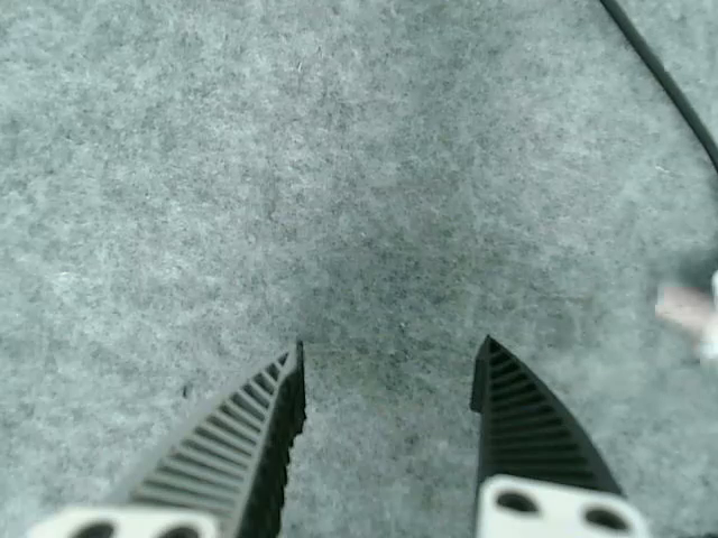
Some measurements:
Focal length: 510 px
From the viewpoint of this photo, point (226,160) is 16 centimeters away.
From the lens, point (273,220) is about 16 centimeters away.
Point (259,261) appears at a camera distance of 16 centimeters.
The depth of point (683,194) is 17 centimeters.
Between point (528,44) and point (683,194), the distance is 7 centimeters.
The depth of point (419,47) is 17 centimeters.
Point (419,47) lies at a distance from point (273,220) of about 7 centimeters.
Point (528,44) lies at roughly 17 centimeters from the camera.
